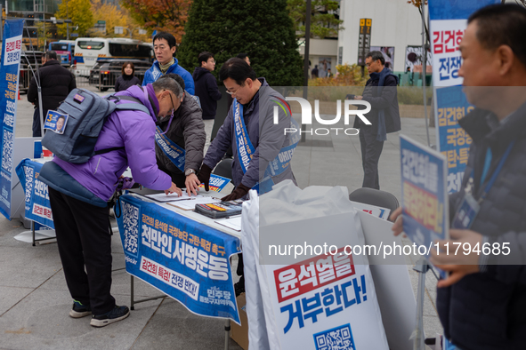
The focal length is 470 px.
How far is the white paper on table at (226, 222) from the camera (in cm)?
274.0
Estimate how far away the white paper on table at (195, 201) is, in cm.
322.3
